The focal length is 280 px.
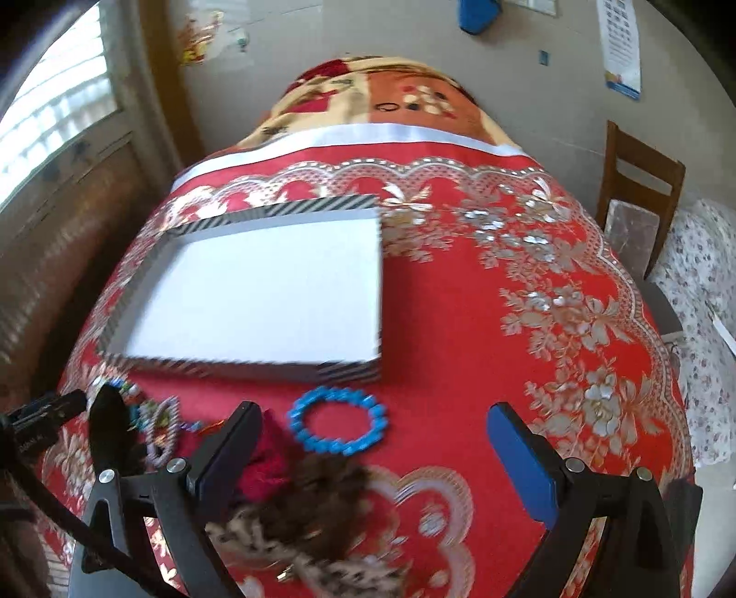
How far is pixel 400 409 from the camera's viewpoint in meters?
0.203

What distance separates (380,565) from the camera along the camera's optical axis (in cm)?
13.6

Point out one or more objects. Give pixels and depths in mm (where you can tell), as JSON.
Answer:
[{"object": "blue bracelet", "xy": [338, 427]}, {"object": "desk", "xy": [460, 322], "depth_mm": 243}]

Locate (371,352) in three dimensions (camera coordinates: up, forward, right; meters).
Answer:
(-0.021, 0.230, 0.001)

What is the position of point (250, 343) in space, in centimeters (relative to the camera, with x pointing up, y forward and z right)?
(-1.6, 24.4, -11.0)

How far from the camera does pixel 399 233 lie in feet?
1.066

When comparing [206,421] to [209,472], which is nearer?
[209,472]

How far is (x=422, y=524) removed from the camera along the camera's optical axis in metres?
0.152

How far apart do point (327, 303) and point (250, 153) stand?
15.43 inches

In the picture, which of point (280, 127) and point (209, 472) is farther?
point (280, 127)

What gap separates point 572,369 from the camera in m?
0.204

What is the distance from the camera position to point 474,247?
0.302 meters

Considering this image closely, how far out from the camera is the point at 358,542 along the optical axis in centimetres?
14.7

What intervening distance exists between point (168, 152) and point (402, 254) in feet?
2.598

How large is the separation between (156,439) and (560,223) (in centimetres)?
54.1

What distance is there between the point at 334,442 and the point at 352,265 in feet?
0.594

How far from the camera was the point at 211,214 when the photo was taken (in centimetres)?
39.2

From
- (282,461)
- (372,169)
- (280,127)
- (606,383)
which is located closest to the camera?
(282,461)
